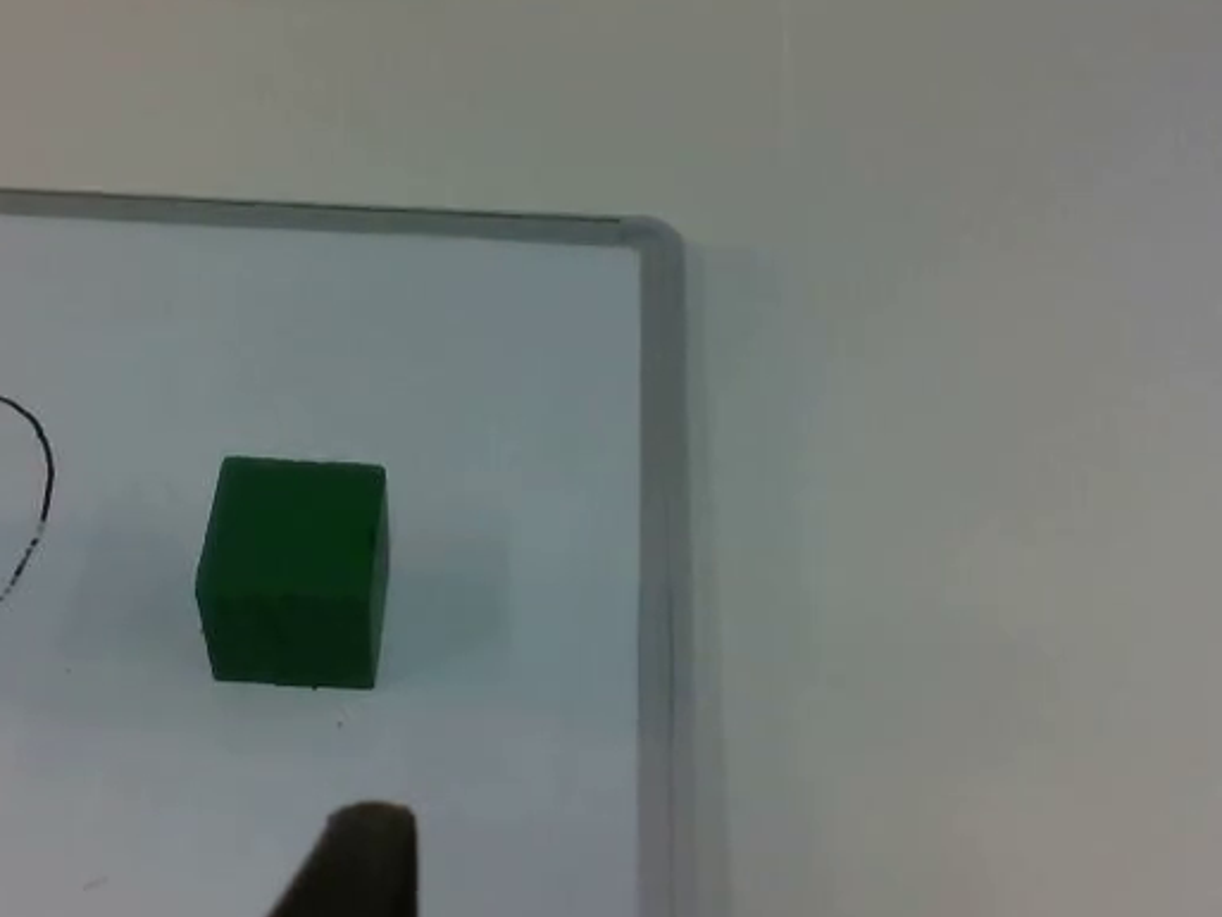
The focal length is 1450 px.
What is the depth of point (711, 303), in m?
0.55
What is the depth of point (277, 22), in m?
0.68
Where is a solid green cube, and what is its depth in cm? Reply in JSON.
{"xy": [296, 549], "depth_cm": 40.3}
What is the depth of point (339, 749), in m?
0.42
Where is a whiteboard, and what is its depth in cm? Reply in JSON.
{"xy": [41, 846], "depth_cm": 40.2}
